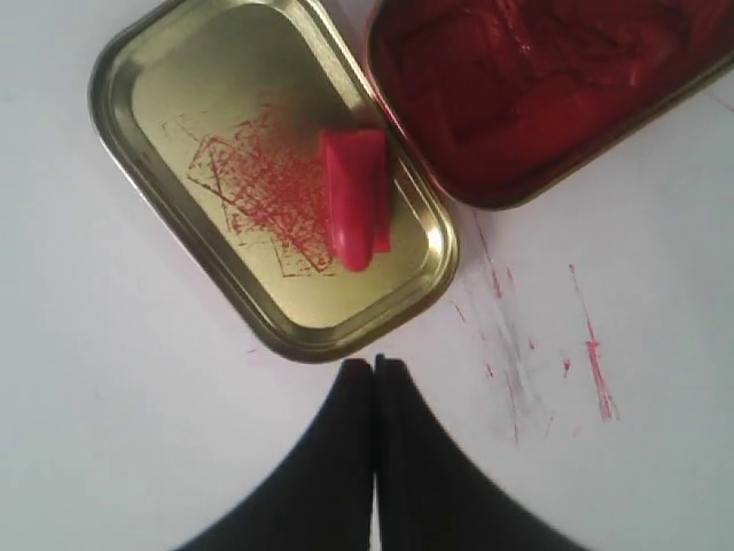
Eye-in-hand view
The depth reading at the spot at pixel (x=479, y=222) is 0.218 m.
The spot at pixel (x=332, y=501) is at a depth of 0.068 m.
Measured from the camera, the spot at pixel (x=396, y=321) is 0.223 m away.
